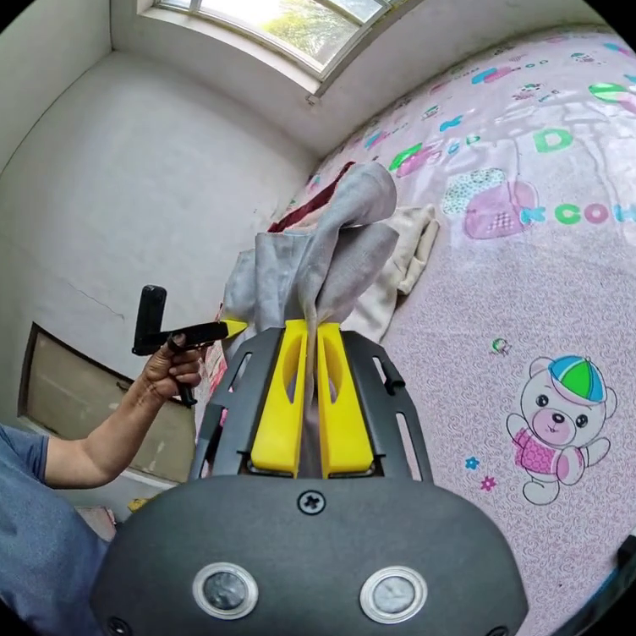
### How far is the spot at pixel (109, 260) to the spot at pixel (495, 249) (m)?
2.19 metres or so.

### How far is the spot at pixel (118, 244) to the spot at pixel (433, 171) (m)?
2.05 metres or so.

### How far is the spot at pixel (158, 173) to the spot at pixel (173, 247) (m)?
0.66 metres or so.

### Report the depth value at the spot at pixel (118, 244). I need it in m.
Estimated at 1.38 metres.

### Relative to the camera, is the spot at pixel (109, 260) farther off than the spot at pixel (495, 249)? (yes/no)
yes

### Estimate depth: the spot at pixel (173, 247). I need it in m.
About 1.63 metres.

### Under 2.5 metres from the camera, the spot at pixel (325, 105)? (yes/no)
yes

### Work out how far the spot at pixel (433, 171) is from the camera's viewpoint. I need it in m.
Roughly 0.54 metres.

